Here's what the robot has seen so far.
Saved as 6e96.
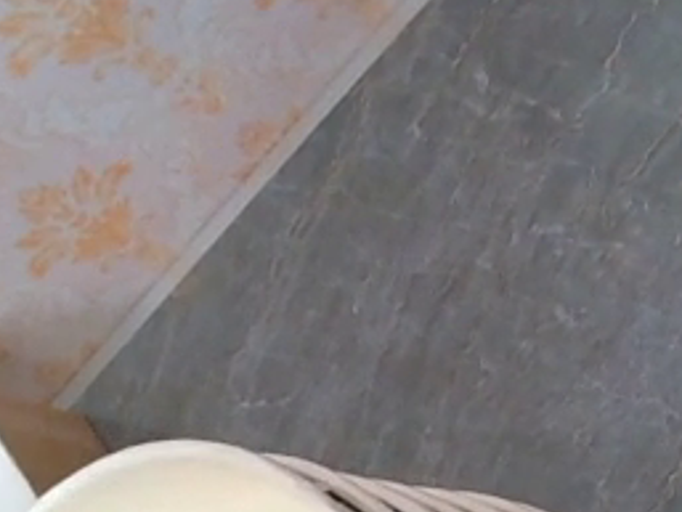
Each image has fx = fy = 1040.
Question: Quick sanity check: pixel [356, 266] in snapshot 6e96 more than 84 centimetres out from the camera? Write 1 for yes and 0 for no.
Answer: 0

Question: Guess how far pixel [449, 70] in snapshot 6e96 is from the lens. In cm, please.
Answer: Around 41.2 centimetres.

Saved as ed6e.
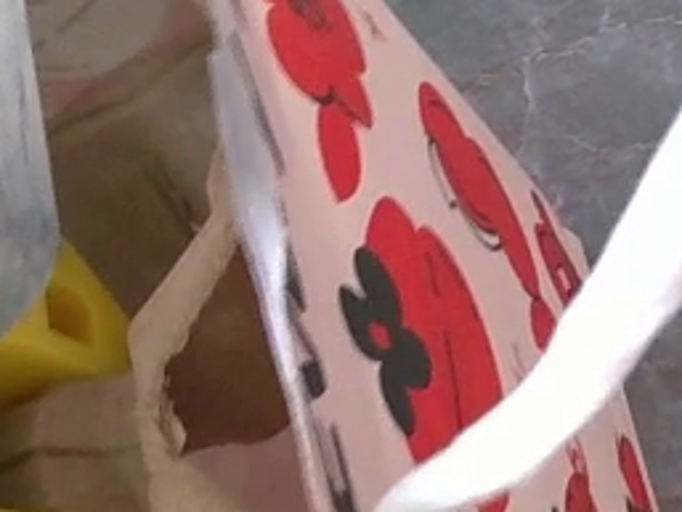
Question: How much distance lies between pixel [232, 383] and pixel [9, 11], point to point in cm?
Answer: The distance is about 9.1 centimetres.

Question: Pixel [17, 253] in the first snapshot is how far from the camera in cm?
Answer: It's roughly 43.9 centimetres from the lens.

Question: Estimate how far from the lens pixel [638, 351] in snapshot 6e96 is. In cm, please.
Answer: Roughly 33.4 centimetres.

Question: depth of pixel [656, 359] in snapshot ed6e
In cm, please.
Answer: Estimated at 34.2 centimetres.

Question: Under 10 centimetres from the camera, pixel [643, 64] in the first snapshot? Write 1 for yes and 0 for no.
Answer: 0

